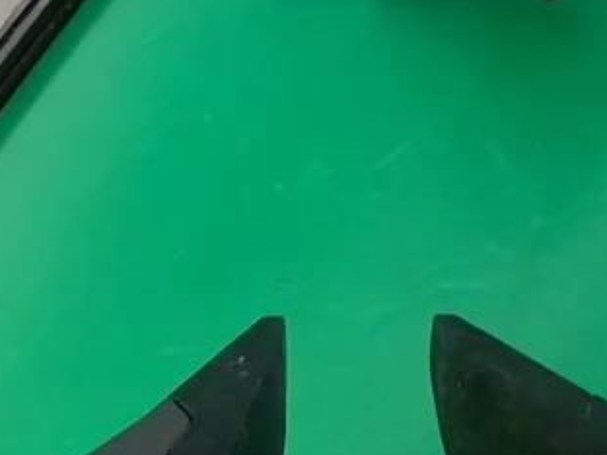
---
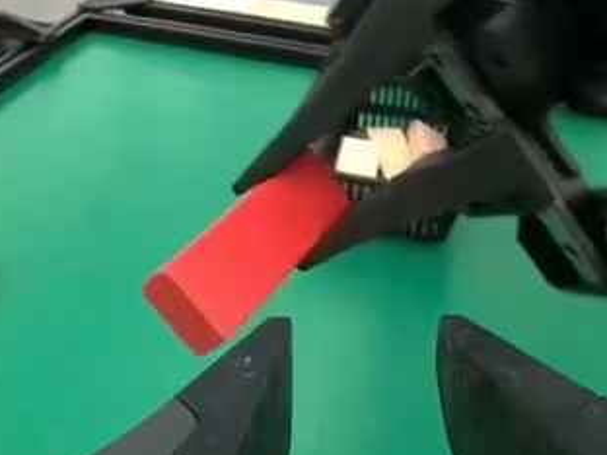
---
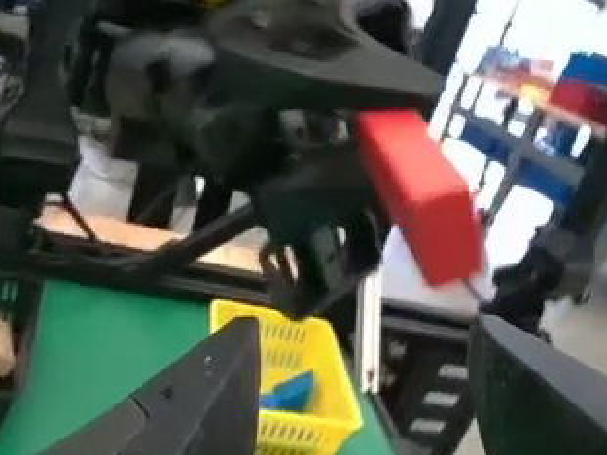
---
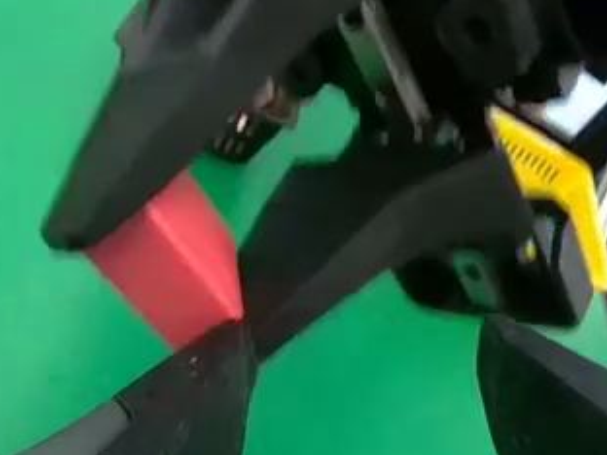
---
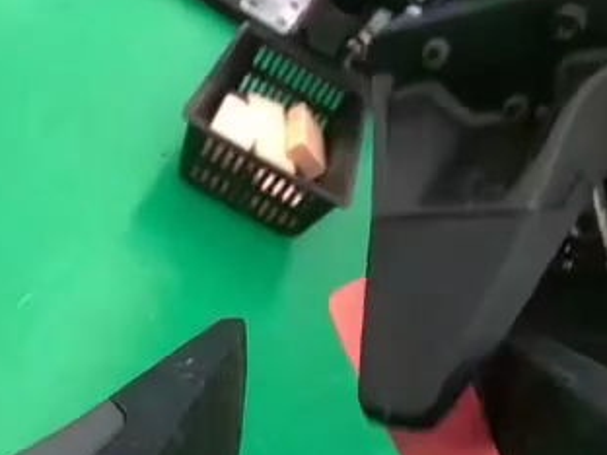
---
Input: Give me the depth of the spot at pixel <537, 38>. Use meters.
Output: ~0.110 m
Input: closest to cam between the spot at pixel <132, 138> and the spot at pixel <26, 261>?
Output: the spot at pixel <26, 261>
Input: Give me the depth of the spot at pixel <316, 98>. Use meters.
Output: ~0.497 m
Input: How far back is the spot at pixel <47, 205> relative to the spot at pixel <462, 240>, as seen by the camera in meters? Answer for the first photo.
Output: ~0.063 m
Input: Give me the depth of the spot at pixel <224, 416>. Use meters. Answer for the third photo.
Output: ~0.078 m
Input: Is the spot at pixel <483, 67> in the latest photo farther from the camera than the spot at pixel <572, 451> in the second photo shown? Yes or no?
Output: yes
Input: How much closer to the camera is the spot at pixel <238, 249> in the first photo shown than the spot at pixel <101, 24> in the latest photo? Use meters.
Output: 0.191 m
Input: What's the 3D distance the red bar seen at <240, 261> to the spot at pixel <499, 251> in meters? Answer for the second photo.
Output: ~0.299 m
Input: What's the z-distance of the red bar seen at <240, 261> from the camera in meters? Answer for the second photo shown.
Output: ~0.167 m
